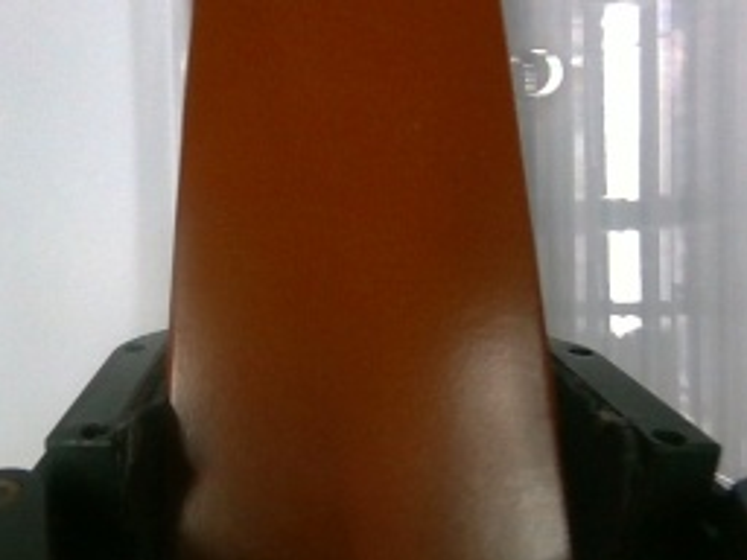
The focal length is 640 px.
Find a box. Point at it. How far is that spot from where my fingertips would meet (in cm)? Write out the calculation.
Where the fingertips would meet: pixel (335, 386), depth ≈ 11.2 cm
Box: pixel (354, 363), depth ≈ 8.2 cm
Forward = object depth - fingertip depth = 8.2 - 11.2 = -3.0 cm
Right of the fingertips ≈ 0.0 cm
Down from the fingertips ≈ -0.5 cm
Distance = sqrt(forward^2 + right^2 + down^2) = sqrt((-3.0)^2 + 0.0^2 + (-0.5)^2) = 3.0 cm
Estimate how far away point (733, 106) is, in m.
0.176
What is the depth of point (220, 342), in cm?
8.3
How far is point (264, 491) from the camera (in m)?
0.081
